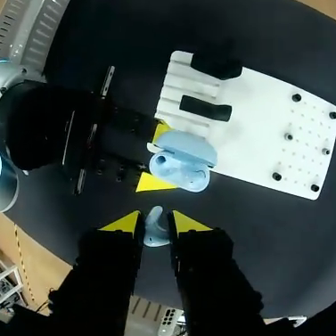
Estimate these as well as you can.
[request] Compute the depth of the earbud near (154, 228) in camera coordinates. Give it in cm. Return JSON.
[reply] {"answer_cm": 10.6}
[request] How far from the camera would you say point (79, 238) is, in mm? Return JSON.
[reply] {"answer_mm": 349}
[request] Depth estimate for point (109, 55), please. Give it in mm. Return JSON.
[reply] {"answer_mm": 264}
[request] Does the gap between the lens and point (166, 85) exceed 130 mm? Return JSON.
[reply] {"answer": true}
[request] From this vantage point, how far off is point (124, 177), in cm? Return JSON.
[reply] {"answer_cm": 16.6}
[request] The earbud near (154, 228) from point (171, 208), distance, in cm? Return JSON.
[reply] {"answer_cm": 19.2}
